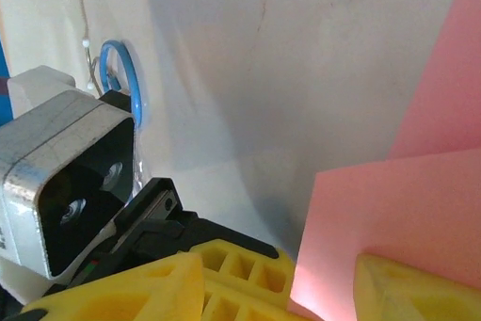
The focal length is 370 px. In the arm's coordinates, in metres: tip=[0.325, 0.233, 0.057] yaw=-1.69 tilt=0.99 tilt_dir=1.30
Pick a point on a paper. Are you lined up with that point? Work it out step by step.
Paper: pixel (455, 185)
Going straight down, the gripper lands at: (399, 218)
Offset right in the image ≈ 0.018 m
Offset up in the image ≈ 0.019 m
Image right, in the arm's axes = (cos(yaw), sin(yaw)) = (cos(-1.69), sin(-1.69)) = (-0.119, -0.993)
Image up, in the arm's axes = (-sin(yaw), cos(yaw)) = (0.993, -0.119)
Move = offset right × image right + offset up × image up = 0.018 × (-0.119, -0.993) + 0.019 × (0.993, -0.119) = (0.017, -0.020) m
Target = tip + move = (0.325, 0.233) + (0.017, -0.020) = (0.342, 0.213) m
Distance to move = √(0.017² + (-0.020)²) = 0.026 m
Lined up (within 0.02 m)? 0.026 ≥ 0.02, so no
